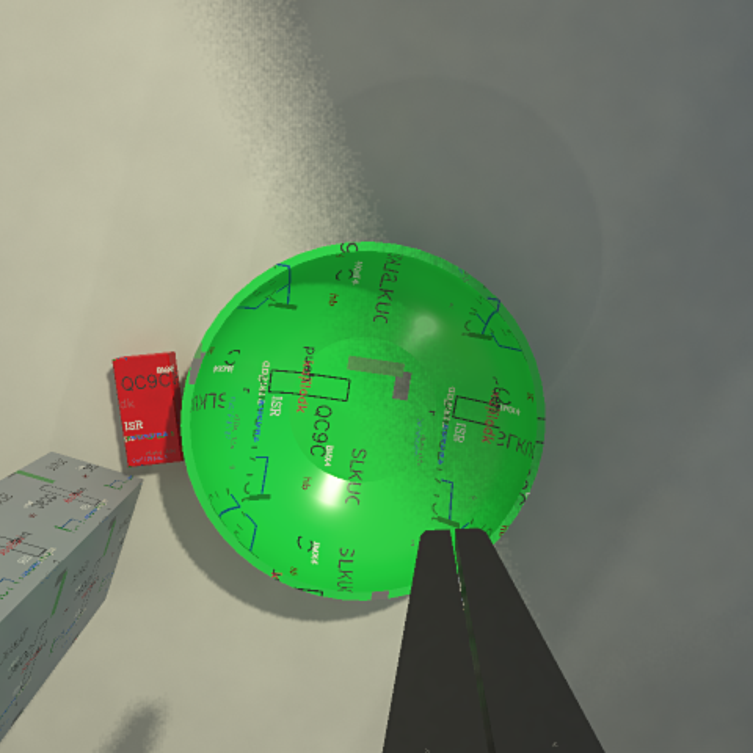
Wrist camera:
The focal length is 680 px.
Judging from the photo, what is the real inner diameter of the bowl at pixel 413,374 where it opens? 159 mm
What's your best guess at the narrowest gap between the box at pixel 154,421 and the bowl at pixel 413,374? 20 mm
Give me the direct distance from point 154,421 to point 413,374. 132 mm
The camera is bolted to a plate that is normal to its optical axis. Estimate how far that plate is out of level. 8°
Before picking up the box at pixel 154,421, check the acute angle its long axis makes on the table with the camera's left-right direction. 84°
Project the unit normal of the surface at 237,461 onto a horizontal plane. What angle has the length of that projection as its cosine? 49°
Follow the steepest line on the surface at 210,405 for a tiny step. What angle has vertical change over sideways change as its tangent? 56°
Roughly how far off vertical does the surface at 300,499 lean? 58°
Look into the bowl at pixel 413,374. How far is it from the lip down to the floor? 44 mm
